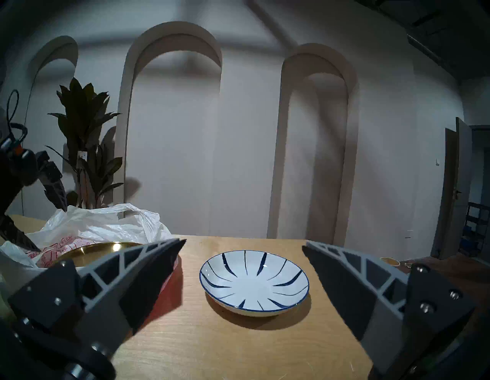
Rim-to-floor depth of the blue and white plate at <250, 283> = 32 mm
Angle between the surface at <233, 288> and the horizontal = 3°
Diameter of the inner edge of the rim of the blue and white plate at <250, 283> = 197 mm
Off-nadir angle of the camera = 84°
